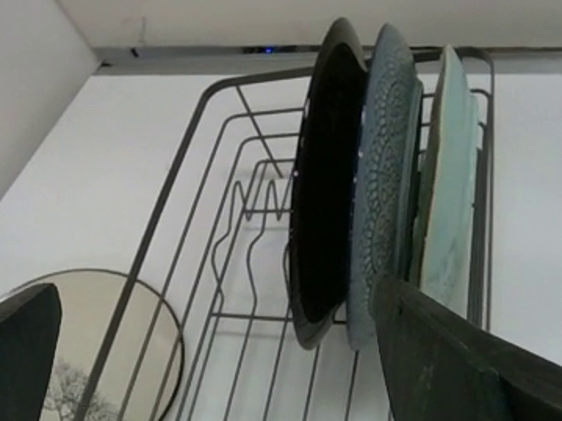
**Question:** I want the depth gap: how far behind the spot at (266, 307) is the spot at (309, 16)? I need it in inches.
**Answer:** 6.8 inches

**Question:** I want the depth gap: how far behind the spot at (340, 58) is the spot at (18, 124)? I need it in inches.
**Answer:** 17.8 inches

**Question:** I want the depth gap: how far behind the spot at (514, 359) is the spot at (102, 100)? I need it in inches.
**Answer:** 28.5 inches

**Question:** How long would a straight line from the spot at (514, 359) to the spot at (18, 124) be? I need it in inches.
**Answer:** 32.6 inches

**Question:** If I'm looking through this camera, how far away is the spot at (348, 398)? I need it in inches.
**Answer:** 17.9 inches

